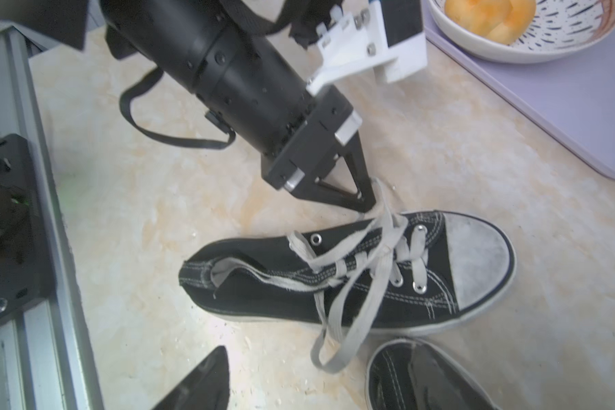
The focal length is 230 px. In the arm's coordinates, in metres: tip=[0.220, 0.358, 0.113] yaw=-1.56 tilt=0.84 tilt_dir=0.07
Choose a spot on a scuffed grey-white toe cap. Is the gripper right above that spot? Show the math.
Scuffed grey-white toe cap: pixel (481, 254)
Spot straight below the gripper: (331, 333)
Error right in the image ≈ 0.117 m
Error up in the image ≈ 0.053 m
Image right, in the arm's axes = (cos(yaw), sin(yaw)) = (cos(-1.56), sin(-1.56)) = (0.011, -1.000)
Image up, in the arm's axes = (-sin(yaw), cos(yaw)) = (1.000, 0.011)
Move = error right × image right + error up × image up = 0.117 × (0.011, -1.000) + 0.053 × (1.000, 0.011) = (0.054, -0.116) m
Goal = tip + move = (0.220, 0.358) + (0.054, -0.116) = (0.274, 0.242) m
Length of the move = √(0.054² + (-0.116)²) = 0.128 m
Lined up (within 0.02 m)? 0.128 ≥ 0.02, so no
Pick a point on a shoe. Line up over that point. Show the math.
Shoe: pixel (436, 258)
Spot straight below the gripper: (331, 333)
Error right in the image ≈ 0.082 m
Error up in the image ≈ 0.050 m
Image right, in the arm's axes = (cos(yaw), sin(yaw)) = (cos(-1.56), sin(-1.56)) = (0.011, -1.000)
Image up, in the arm's axes = (-sin(yaw), cos(yaw)) = (1.000, 0.011)
Move = error right × image right + error up × image up = 0.082 × (0.011, -1.000) + 0.050 × (1.000, 0.011) = (0.051, -0.081) m
Goal = tip + move = (0.220, 0.358) + (0.051, -0.081) = (0.271, 0.277) m
Length of the move = √(0.051² + (-0.081)²) = 0.096 m
Lined up before moving (within 0.02 m)? 0.096 ≥ 0.02, so no
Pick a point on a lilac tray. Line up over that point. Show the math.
Lilac tray: pixel (586, 96)
Spot straight below the gripper: (331, 333)
Error right in the image ≈ 0.267 m
Error up in the image ≈ 0.213 m
Image right, in the arm's axes = (cos(yaw), sin(yaw)) = (cos(-1.56), sin(-1.56)) = (0.011, -1.000)
Image up, in the arm's axes = (-sin(yaw), cos(yaw)) = (1.000, 0.011)
Move = error right × image right + error up × image up = 0.267 × (0.011, -1.000) + 0.213 × (1.000, 0.011) = (0.216, -0.265) m
Goal = tip + move = (0.220, 0.358) + (0.216, -0.265) = (0.436, 0.093) m
Length of the move = √(0.216² + (-0.265)²) = 0.342 m
Lined up before moving (within 0.02 m)? 0.342 ≥ 0.02, so no
